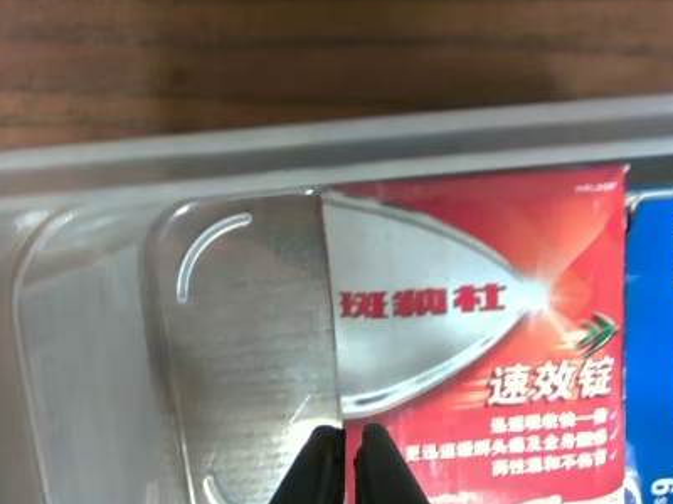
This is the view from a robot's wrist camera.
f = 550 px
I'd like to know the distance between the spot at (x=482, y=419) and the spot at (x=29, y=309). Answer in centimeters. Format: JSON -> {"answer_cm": 12.4}
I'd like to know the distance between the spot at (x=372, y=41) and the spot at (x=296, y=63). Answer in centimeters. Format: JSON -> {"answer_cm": 2.1}
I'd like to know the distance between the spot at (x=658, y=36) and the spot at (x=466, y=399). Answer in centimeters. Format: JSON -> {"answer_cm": 11.5}
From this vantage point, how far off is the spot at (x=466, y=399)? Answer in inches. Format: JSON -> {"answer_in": 4.6}
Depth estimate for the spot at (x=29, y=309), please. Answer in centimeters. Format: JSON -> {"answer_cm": 15.2}
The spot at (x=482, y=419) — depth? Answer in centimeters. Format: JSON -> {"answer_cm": 11.8}
